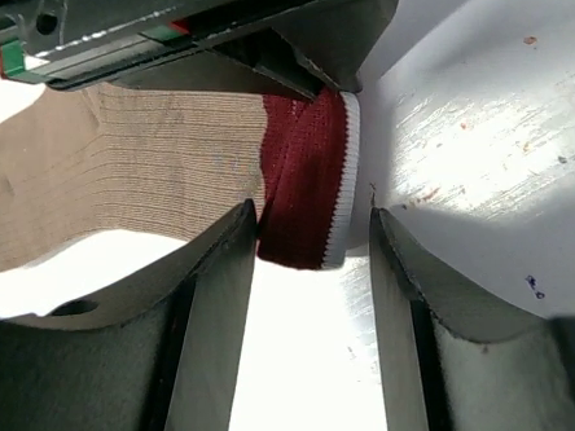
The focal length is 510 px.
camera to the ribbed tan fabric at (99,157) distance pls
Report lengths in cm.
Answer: 22
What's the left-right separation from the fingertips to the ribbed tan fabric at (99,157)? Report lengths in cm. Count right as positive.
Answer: -10
